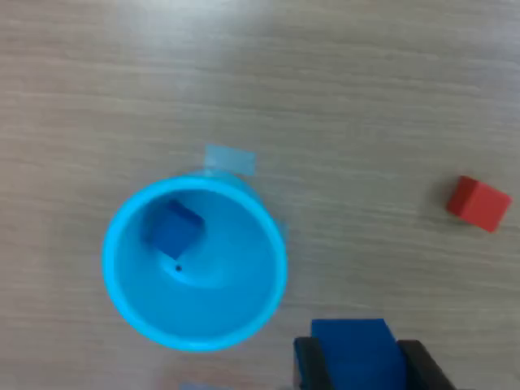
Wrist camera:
Ignore everything else; how wide is the blue cup?
A) 47 mm
B) 101 mm
B
distance from camera to the blue cup?
A) 325 mm
B) 152 mm
C) 693 mm
A
